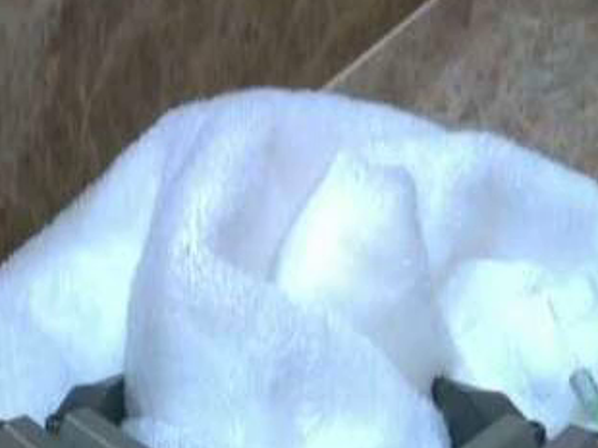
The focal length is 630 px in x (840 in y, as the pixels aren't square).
Prompt: i need the depth for the towel at [359, 275]
[cm]
Response: 20.0 cm

Prompt: What's the depth of the surface at [176, 153] in this frame in cm?
Response: 21.0 cm

Prompt: Does the surface at [43, 194] or the surface at [31, 398] sit farther from the camera?
Response: the surface at [43, 194]

Prompt: Given the surface at [575, 49] and the surface at [22, 329], return the one closer to the camera.
Response: the surface at [22, 329]

Prompt: Could you figure out which of the surface at [438, 147] and the surface at [164, 400] is farther away?
Response: the surface at [438, 147]

Prompt: Roughly how far is the surface at [176, 153] from the towel at [359, 275] in the actual scene in cm?
Response: 6.8 cm

